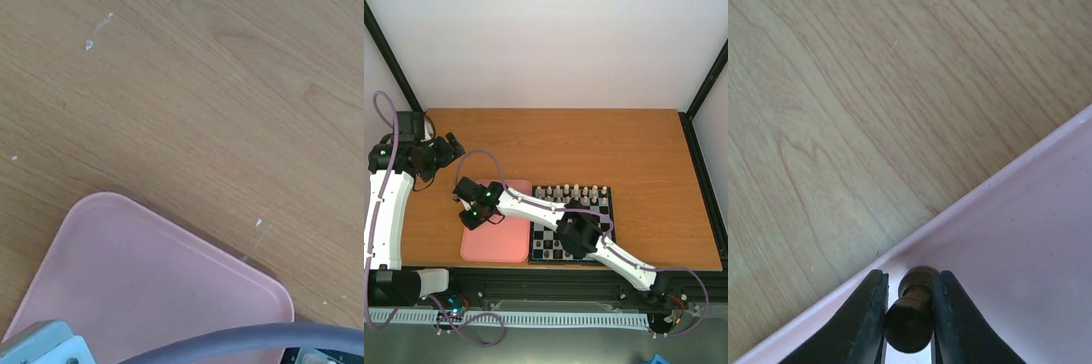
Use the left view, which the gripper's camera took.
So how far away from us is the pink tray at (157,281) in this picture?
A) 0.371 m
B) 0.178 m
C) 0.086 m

A) 0.371 m

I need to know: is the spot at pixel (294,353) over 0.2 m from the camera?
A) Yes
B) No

A) Yes

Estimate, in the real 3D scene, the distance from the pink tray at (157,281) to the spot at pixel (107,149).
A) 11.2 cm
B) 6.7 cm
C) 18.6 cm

A) 11.2 cm

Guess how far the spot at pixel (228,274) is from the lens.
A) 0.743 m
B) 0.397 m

B) 0.397 m

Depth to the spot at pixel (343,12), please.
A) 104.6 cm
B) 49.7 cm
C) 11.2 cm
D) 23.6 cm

B) 49.7 cm

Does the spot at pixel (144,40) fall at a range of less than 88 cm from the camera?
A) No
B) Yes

B) Yes

